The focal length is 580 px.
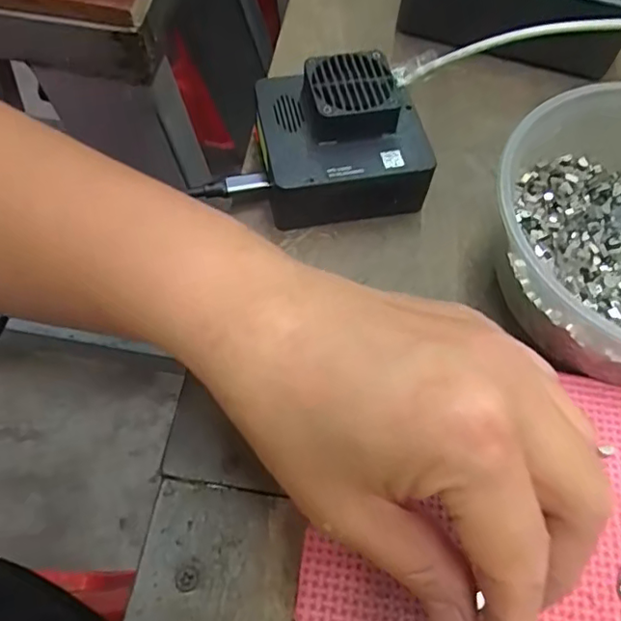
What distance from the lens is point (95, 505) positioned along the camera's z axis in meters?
0.884

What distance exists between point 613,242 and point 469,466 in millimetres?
191

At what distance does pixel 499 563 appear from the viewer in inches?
5.68

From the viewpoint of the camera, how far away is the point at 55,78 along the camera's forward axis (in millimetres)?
494

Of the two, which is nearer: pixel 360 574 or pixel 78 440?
pixel 360 574

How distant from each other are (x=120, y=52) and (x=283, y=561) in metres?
0.397

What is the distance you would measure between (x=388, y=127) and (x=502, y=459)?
0.188 meters

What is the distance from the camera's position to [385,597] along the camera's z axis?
0.202 meters

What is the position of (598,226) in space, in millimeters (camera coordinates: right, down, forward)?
(137, -40, 279)

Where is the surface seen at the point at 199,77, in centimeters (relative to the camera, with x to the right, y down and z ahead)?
(-22.4, -46.8, 117.5)

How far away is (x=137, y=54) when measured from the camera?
0.450 metres

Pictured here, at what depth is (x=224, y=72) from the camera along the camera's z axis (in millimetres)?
1175

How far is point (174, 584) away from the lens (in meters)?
0.215

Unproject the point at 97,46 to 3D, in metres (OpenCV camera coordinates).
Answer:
(-0.164, -0.204, 0.451)

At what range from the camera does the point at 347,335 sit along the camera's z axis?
0.153m

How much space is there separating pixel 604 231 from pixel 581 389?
0.273 ft

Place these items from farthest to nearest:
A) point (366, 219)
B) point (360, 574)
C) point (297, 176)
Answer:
point (366, 219) > point (297, 176) > point (360, 574)

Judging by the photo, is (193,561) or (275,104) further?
(275,104)

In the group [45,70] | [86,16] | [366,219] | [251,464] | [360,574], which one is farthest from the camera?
[45,70]

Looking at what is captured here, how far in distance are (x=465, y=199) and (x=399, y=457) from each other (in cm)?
20.4

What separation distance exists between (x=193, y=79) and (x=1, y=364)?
2.147ft

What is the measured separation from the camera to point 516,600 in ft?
0.488
